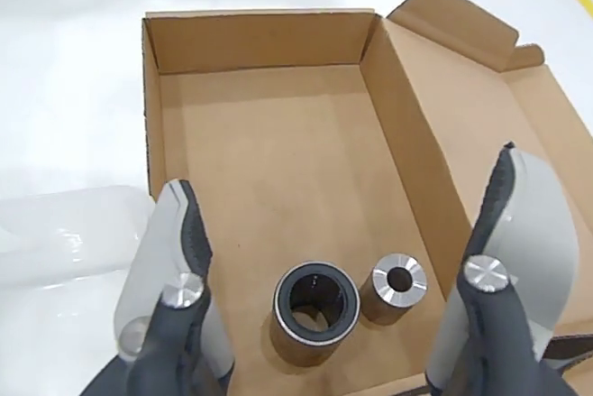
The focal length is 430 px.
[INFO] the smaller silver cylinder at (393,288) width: 0.04 metres
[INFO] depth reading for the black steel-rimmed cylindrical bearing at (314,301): 0.29 metres
